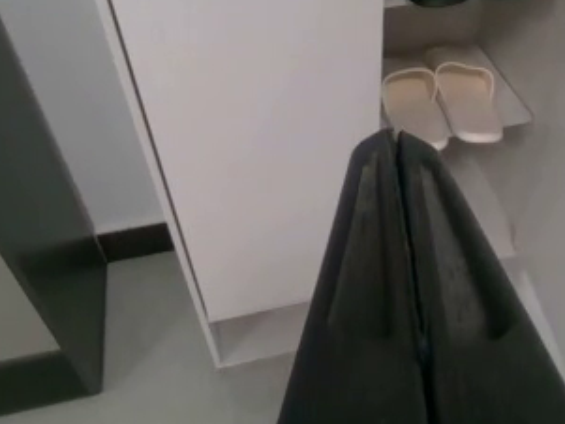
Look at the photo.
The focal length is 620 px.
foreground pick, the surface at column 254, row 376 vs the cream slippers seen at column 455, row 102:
the cream slippers seen at column 455, row 102
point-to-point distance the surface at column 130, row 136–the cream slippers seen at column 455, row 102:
56.1 cm
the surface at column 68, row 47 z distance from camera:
97.9 cm
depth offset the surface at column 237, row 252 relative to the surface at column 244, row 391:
-22.2 cm
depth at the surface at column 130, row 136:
111.4 cm
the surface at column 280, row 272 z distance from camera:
95.7 cm
